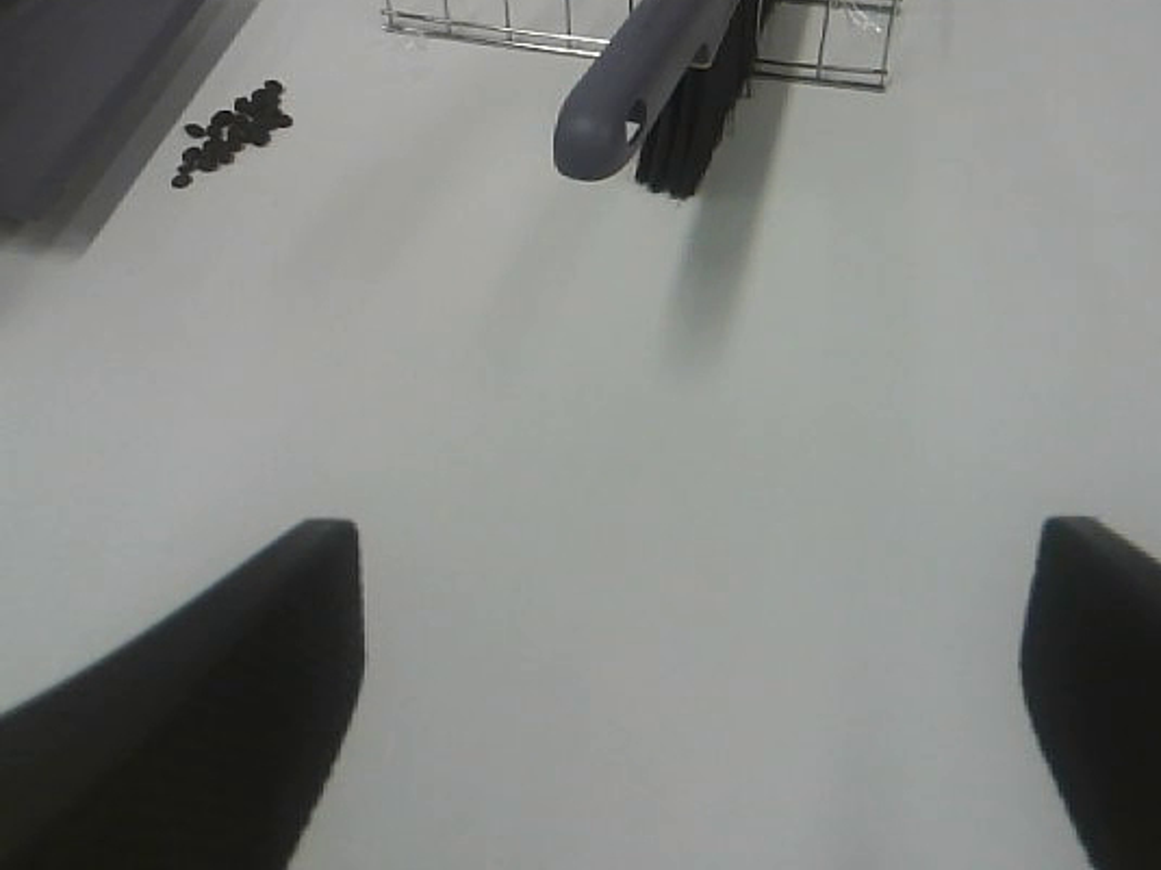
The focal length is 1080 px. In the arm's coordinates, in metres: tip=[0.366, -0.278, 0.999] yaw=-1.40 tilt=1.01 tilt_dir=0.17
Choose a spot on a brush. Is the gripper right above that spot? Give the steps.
Brush: pixel (667, 79)
Spot straight below the gripper: below the image
Error right in the image ~ -0.003 m
Error up in the image ~ 0.282 m
Image right, in the arm's axes = (cos(yaw), sin(yaw)) = (cos(-1.40), sin(-1.40)) = (0.170, -0.985)
Image up, in the arm's axes = (-sin(yaw), cos(yaw)) = (0.985, 0.170)
Move = error right * image right + error up * image up = -0.003 * (0.170, -0.985) + 0.282 * (0.985, 0.170) = (0.277, 0.051) m
Goal = tip + move = (0.366, -0.278) + (0.277, 0.051) = (0.643, -0.227) m
Distance to move = sqrt(0.277**2 + 0.051**2) = 0.282 m
Lined up (within 0.02 m)? 0.282 >= 0.02, so no
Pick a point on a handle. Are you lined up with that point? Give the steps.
Handle: pixel (678, 24)
Spot straight below the gripper: below the image
Error right in the image ~ 0.001 m
Error up in the image ~ 0.314 m
Image right, in the arm's axes = (cos(yaw), sin(yaw)) = (cos(-1.40), sin(-1.40)) = (0.170, -0.985)
Image up, in the arm's axes = (-sin(yaw), cos(yaw)) = (0.985, 0.170)
Move = error right * image right + error up * image up = 0.001 * (0.170, -0.985) + 0.314 * (0.985, 0.170) = (0.309, 0.052) m
Goal = tip + move = (0.366, -0.278) + (0.309, 0.052) = (0.675, -0.226) m
Distance to move = sqrt(0.309**2 + 0.052**2) = 0.313 m
Lined up (within 0.02 m)? 0.313 >= 0.02, so no
